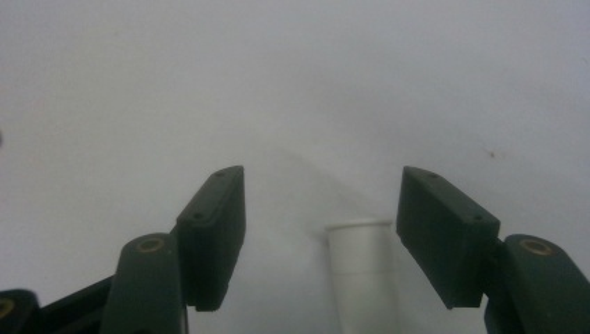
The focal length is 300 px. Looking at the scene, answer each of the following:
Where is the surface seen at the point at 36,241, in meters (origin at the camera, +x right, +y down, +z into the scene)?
(-0.120, 0.034, 0.140)

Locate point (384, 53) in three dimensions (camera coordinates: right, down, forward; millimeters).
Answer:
(47, -60, 157)

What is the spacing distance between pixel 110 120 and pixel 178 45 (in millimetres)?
55

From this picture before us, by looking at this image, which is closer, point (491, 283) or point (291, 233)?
point (491, 283)

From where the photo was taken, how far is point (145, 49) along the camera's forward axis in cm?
16.8

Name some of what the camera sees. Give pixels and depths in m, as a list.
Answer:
- white cylinder (361, 277): 0.103 m

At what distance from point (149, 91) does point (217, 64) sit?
0.127 feet

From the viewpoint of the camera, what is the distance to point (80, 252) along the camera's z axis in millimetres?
137

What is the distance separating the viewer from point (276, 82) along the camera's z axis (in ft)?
0.513

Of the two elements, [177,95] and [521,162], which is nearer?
[521,162]

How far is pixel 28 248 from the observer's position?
0.457ft

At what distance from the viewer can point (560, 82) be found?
0.144 metres

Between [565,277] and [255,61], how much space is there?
0.148 meters

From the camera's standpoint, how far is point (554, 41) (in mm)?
151

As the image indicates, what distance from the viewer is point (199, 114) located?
15.4 cm

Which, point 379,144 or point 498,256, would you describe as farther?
point 379,144

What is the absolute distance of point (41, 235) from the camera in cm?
14.1

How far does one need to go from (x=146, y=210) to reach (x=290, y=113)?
82 mm
